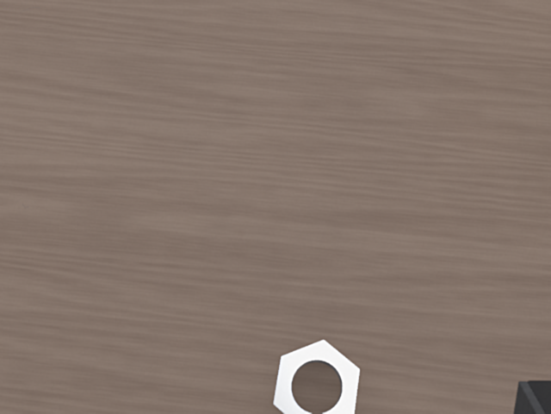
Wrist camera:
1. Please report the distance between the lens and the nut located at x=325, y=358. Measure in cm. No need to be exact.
14 centimeters
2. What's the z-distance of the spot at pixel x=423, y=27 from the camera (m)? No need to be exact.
0.19 meters
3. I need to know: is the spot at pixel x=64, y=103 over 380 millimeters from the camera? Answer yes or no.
No
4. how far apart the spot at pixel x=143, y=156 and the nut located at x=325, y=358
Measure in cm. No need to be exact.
8 centimeters
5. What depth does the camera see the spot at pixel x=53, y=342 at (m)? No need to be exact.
0.16 meters
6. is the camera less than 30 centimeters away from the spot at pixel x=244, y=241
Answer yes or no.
Yes
